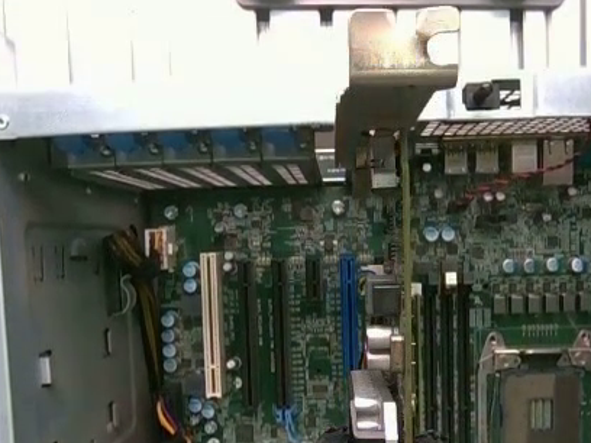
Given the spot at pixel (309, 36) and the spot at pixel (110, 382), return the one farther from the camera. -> the spot at pixel (309, 36)
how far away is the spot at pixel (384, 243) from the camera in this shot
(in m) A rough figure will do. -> roughly 0.34 meters
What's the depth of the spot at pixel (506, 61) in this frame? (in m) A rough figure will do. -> roughly 0.36 meters
